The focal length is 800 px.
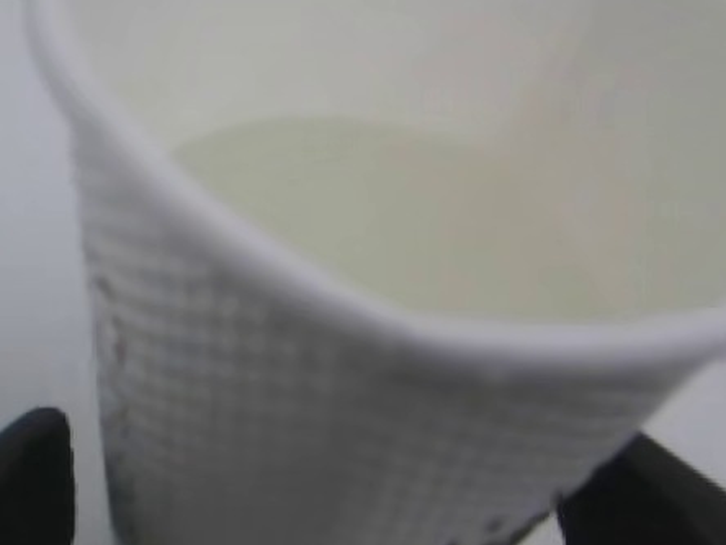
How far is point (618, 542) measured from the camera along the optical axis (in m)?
0.104

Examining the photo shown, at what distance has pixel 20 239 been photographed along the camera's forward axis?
0.182 m

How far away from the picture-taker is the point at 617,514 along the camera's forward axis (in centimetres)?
10.4

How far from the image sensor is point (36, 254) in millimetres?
181

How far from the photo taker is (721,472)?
177mm

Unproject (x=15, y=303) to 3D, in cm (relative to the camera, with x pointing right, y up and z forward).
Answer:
(-7.6, -0.7, 17.1)

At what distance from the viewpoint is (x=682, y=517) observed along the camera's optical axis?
0.090m

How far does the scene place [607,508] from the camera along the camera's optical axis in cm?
10.7

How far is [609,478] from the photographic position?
0.106 metres

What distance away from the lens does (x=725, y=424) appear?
0.610 ft
